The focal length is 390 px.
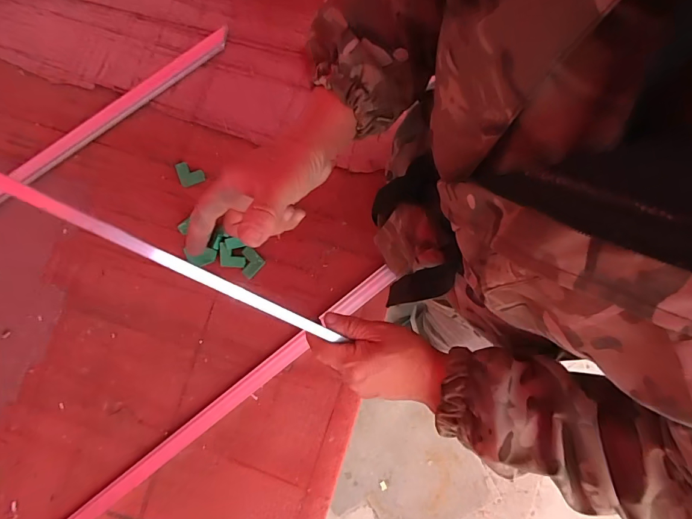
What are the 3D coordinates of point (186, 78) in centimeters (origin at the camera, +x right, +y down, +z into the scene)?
(-28.0, -31.7, 69.0)

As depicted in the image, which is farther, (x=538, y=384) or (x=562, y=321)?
(x=538, y=384)

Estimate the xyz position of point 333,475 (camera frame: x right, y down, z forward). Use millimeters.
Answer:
(-20, 342, 622)

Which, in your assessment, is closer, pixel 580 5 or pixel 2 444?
pixel 580 5

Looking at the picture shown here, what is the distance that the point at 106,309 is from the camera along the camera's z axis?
0.657 m

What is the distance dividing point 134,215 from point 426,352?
21.57 inches

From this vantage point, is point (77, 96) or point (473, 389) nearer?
point (473, 389)

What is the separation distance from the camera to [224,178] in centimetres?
32.9

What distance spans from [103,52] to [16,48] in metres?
0.164

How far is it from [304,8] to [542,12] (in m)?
0.652

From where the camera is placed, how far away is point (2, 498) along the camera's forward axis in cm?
62.6

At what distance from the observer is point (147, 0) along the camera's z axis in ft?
2.336

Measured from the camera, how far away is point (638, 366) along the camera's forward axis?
0.198m

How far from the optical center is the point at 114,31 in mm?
704

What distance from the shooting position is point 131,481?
0.620 m

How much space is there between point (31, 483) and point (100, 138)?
1.891 feet

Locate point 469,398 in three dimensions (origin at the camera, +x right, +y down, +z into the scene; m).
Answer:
(0.106, 0.120, 0.339)

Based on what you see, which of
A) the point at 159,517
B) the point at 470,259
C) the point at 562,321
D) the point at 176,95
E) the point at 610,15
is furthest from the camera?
the point at 176,95

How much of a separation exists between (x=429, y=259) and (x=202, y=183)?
0.452m

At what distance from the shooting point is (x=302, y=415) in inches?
24.87

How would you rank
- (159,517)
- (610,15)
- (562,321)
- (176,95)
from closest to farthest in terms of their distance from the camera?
(610,15)
(562,321)
(159,517)
(176,95)

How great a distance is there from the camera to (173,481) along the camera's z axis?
2.033 ft

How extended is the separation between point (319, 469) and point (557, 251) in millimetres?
562
